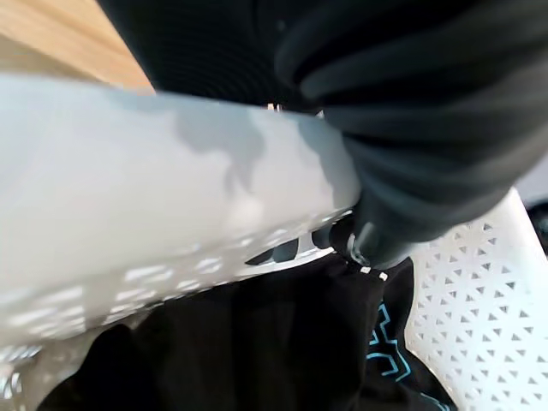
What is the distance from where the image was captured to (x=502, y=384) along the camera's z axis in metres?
0.194

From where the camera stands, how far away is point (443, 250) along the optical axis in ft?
0.692

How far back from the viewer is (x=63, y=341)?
113 millimetres

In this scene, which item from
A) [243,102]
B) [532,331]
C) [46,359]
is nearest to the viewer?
[243,102]

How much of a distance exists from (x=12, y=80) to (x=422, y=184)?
7.7cm

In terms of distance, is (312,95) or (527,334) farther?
(527,334)

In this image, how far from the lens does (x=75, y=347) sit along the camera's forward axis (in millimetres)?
117

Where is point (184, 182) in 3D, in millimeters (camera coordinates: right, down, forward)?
(-18, -8, 51)

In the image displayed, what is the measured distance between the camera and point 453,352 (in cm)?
21.8

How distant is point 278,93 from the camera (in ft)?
0.226

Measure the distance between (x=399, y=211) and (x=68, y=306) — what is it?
0.085 meters

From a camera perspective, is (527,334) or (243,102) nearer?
(243,102)

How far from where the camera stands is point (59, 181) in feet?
0.136

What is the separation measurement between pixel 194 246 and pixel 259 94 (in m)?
0.043

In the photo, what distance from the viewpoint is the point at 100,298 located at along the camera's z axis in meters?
0.067

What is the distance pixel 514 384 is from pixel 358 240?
20.0 cm

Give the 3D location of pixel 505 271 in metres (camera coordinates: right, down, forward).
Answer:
(0.156, 0.034, 0.184)

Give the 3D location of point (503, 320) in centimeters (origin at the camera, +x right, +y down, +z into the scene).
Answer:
(15.8, 7.0, 18.8)

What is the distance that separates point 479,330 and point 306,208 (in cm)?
21.2

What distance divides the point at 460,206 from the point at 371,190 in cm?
2.1

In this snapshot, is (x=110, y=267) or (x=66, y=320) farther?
(x=66, y=320)

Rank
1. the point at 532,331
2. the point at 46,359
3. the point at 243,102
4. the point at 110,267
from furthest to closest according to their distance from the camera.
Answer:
the point at 532,331 > the point at 46,359 > the point at 243,102 > the point at 110,267

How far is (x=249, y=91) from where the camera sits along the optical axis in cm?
7.0
